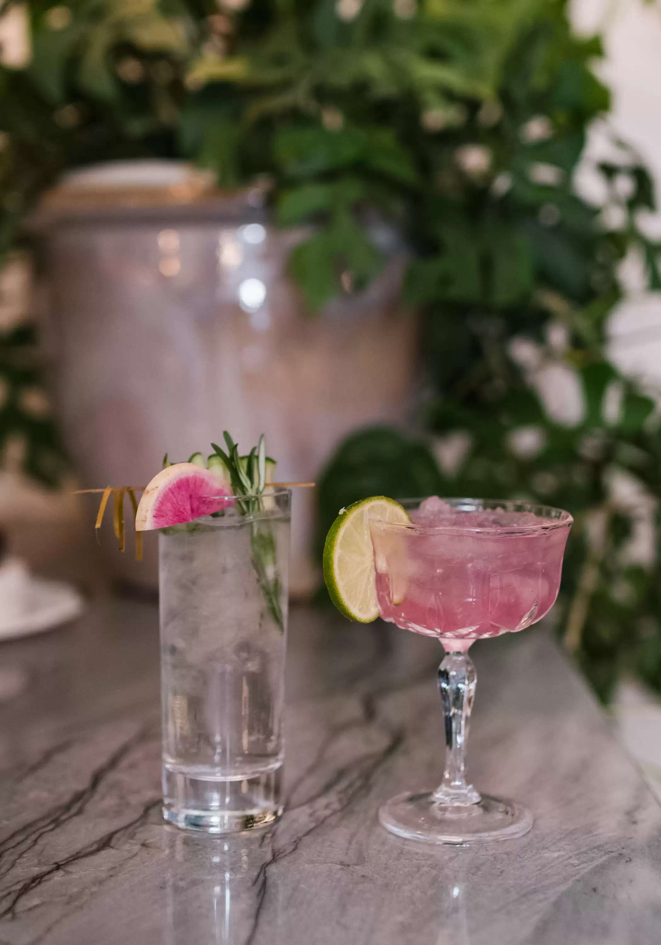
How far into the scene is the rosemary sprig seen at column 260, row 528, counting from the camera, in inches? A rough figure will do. The depth is 26 in.
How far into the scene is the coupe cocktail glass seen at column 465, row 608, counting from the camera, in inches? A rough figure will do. The depth is 25 in.
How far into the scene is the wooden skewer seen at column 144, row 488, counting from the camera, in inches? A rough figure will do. The depth is 26 in.
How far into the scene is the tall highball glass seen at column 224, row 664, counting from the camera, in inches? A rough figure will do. The depth is 26 in.
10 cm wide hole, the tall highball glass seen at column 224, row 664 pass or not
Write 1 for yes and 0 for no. 1
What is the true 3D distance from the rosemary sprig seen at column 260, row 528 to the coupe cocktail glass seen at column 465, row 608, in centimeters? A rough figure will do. ~10 cm
